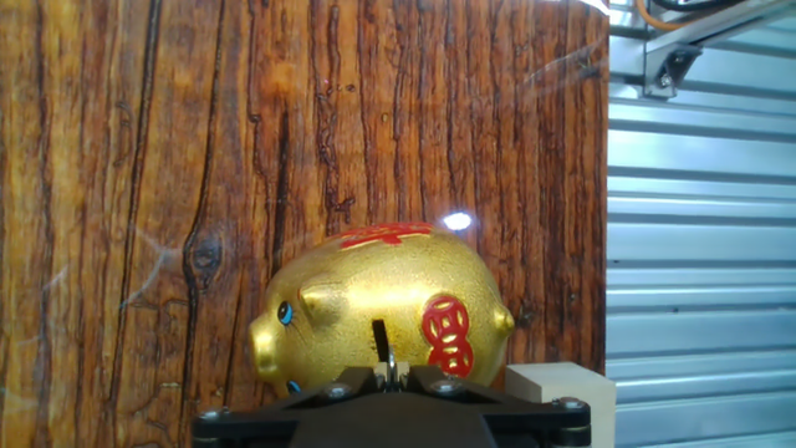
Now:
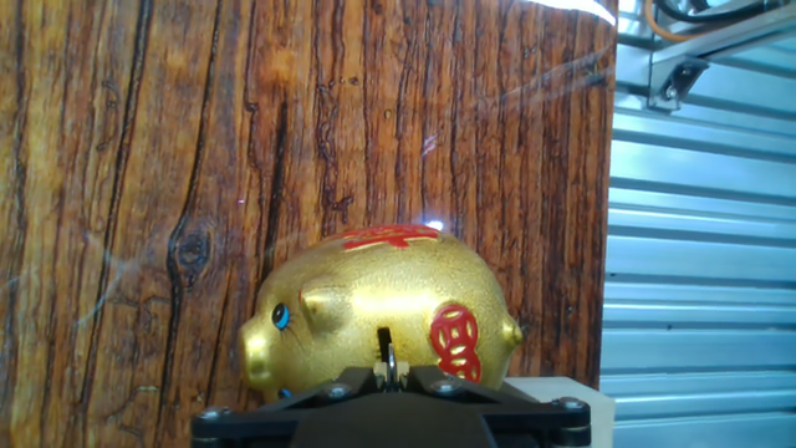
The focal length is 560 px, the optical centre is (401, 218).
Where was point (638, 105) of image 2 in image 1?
[634, 94]
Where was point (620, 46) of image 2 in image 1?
[613, 38]
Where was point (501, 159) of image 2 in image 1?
[498, 155]
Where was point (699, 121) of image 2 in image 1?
[697, 106]
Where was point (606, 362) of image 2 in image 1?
[611, 347]
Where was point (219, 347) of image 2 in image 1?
[235, 344]
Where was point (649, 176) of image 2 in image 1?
[648, 163]
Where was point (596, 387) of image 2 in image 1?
[602, 371]
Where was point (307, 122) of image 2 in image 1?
[308, 129]
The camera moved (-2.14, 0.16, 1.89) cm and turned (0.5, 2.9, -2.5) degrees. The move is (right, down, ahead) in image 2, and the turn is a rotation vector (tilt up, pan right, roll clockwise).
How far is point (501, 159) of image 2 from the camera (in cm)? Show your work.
In image 1: (498, 155)
Lens distortion: small
Corrected for the turn = (498, 155) rotated by (-0.5, -2.9, 2.5) degrees = (471, 164)
Parallax in x = 471 − 501 = -30 px
Pixels from centre = 471 − 401 = 70 px
Depth = (focal length × move right − pixels from centre × move ahead) / parallax = (560 × (-2.14) − 70 × 1.89) / (-30) = (-1198.4 − 132.3) / (-30) = -1330.7 / (-30) = 44.4 cm
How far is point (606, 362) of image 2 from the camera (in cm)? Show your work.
In image 1: (611, 347)
Lens distortion: small
Corrected for the turn = (611, 347) rotated by (-0.5, -2.9, 2.5) degrees = (574, 358)
Parallax in x = 574 − 606 = -32 px
Pixels from centre = 574 − 401 = 173 px
Depth = (focal length × move right − pixels from centre × move ahead) / parallax = (560 × (-2.14) − 173 × 1.89) / (-32) = (-1198.4 − 326.97) / (-32) = -1525.37 / (-32) = 47.7 cm
